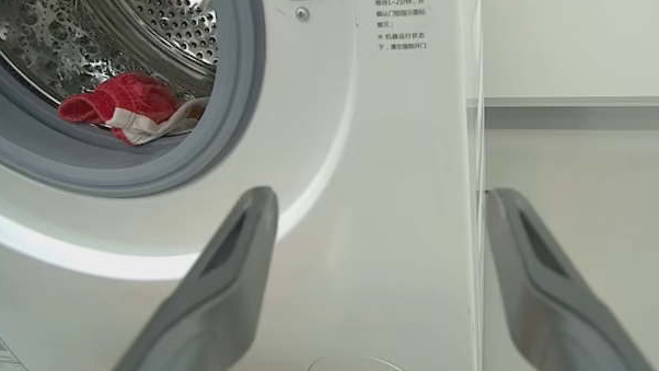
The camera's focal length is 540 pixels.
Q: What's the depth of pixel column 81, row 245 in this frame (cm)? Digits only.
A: 48.5
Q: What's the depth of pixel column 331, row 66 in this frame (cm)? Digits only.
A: 33.5
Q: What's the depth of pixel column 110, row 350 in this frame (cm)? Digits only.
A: 54.5
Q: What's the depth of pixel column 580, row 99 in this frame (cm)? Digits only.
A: 91.5
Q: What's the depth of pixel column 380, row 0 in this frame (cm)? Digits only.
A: 29.0
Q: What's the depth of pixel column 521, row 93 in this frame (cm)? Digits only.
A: 93.6
